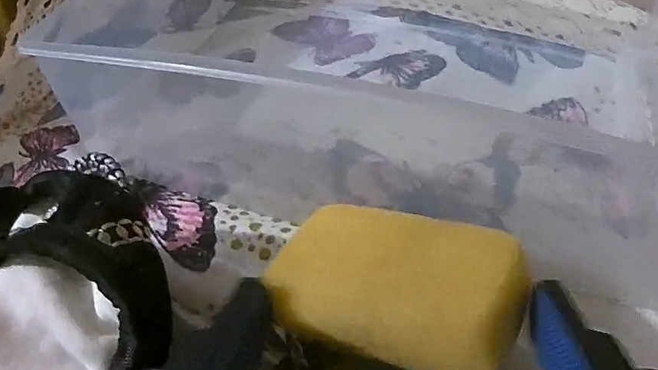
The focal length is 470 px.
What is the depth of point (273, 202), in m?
0.158
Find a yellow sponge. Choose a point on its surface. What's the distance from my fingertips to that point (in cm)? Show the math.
Where the fingertips would meet: pixel (402, 303), depth ≈ 12.9 cm
Yellow sponge: pixel (424, 295), depth ≈ 9.9 cm
Ahead = object depth − fingertip depth = 9.9 − 12.9 = -3.0 cm
Right of the fingertips ≈ 0.5 cm
Down from the fingertips ≈ -1.0 cm
Total distance = √(ahead² + right² + down²) = √((-3.0)² + 0.5² + (-1.0)²) = 3.2 cm
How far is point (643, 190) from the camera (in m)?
0.101
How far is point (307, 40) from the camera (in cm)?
24.7
